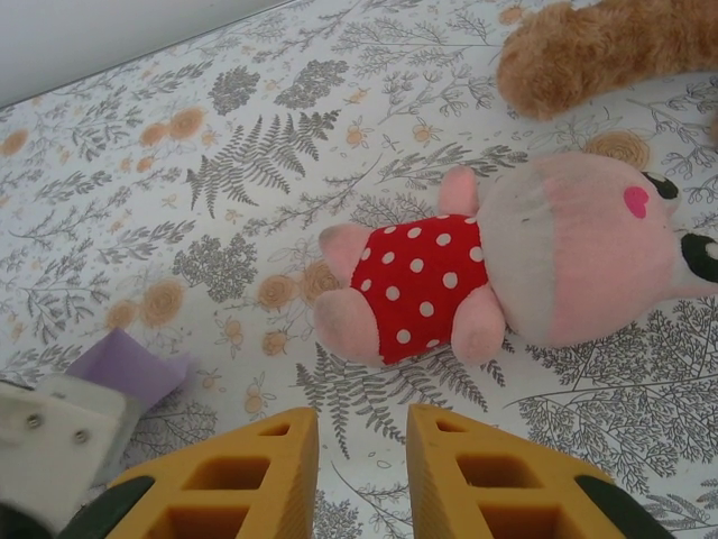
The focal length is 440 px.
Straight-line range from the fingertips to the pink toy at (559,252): 14 centimeters.
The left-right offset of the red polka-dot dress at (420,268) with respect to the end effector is 3 centimeters to the right.
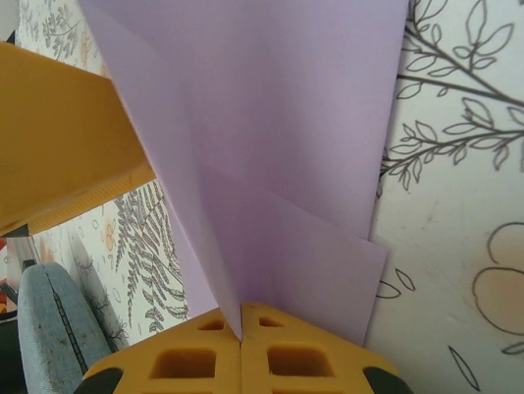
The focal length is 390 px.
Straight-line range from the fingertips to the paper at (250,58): 6 centimeters.
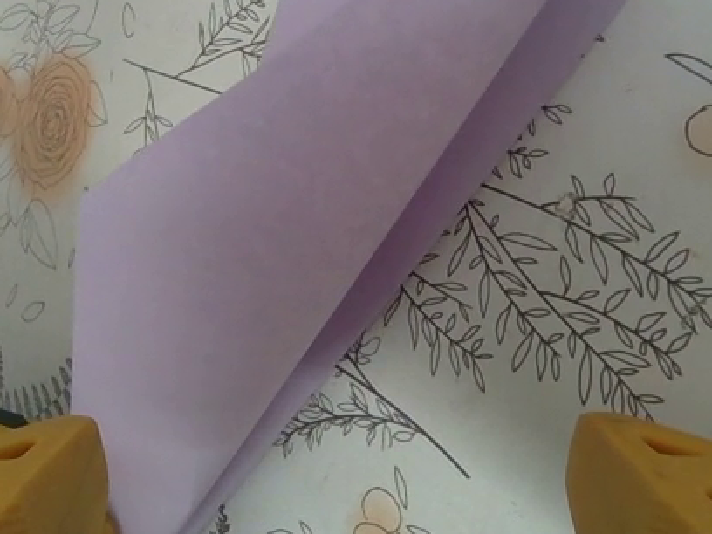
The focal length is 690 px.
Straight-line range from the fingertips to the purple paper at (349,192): 4 centimeters.
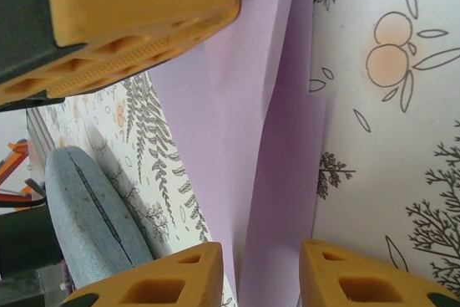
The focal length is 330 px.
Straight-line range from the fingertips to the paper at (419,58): 7 centimeters.
